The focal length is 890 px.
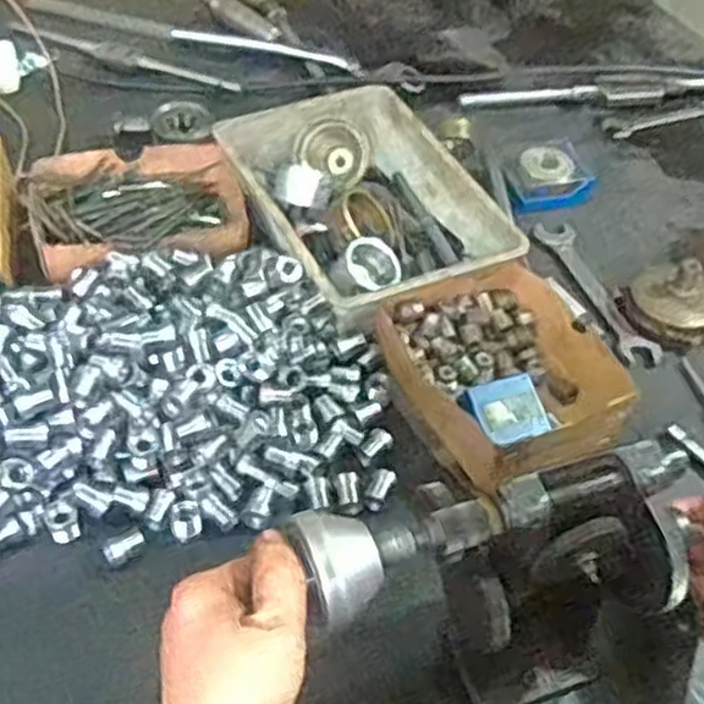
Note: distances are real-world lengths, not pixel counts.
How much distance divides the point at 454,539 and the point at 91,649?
252 millimetres

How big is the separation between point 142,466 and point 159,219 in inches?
9.95

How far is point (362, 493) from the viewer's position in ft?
1.961

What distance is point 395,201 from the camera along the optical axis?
80.2cm

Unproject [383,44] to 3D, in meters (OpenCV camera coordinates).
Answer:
(0.033, -0.341, 1.027)

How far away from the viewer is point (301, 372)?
651 mm

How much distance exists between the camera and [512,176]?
85.6cm

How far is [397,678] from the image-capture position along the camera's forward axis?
0.510 metres

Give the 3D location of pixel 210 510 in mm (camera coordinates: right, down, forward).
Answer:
(-94, 106, 576)

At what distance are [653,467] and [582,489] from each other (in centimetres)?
3.6

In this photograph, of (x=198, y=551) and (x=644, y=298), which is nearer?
(x=198, y=551)

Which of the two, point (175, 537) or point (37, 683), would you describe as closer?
point (37, 683)

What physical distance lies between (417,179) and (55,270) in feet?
1.061

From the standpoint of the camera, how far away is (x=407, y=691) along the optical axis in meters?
0.508

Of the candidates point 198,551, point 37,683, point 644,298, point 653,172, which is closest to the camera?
point 37,683

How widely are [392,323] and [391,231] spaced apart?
5.01 inches

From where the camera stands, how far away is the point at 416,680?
511 millimetres

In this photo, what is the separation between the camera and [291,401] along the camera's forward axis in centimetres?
63.1

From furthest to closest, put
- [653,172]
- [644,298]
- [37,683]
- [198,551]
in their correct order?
[653,172] > [644,298] > [198,551] > [37,683]

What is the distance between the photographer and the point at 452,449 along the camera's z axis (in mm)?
636

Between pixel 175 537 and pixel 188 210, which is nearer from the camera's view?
pixel 175 537

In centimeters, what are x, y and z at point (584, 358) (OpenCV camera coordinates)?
(17.3, 0.7, 67.5)

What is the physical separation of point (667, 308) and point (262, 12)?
569 mm
